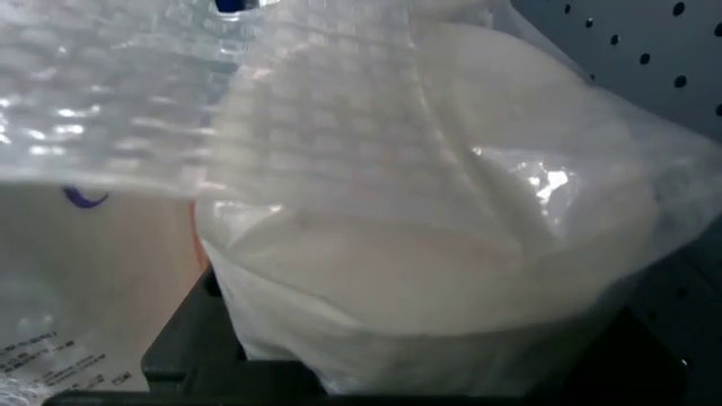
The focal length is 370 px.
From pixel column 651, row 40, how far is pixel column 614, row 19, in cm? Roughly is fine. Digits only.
4
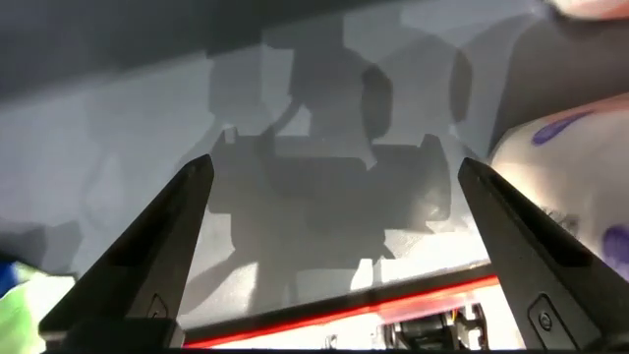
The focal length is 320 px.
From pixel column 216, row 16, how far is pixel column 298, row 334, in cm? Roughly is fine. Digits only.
17
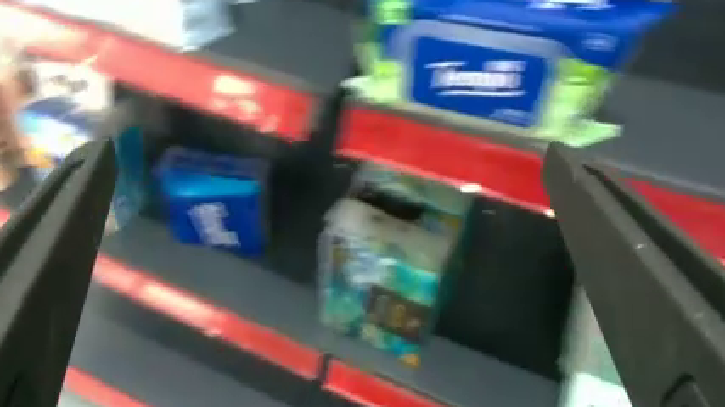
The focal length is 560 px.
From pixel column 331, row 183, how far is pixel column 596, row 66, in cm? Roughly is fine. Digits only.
63
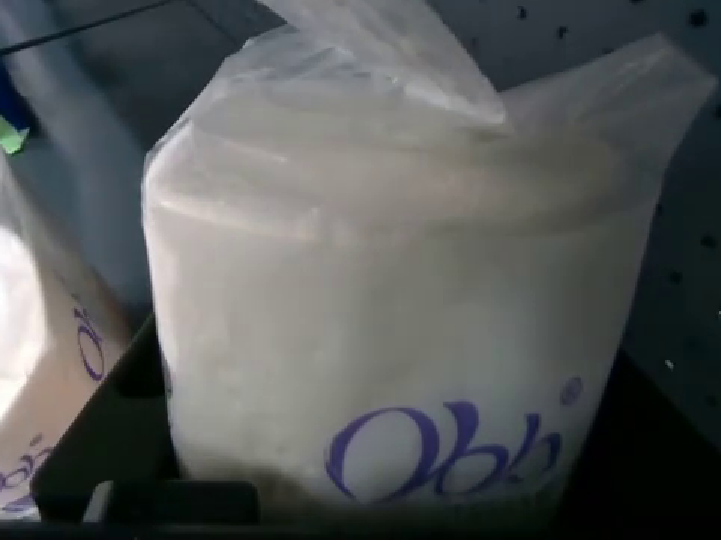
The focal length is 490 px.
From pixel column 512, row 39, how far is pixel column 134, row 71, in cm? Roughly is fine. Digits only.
44
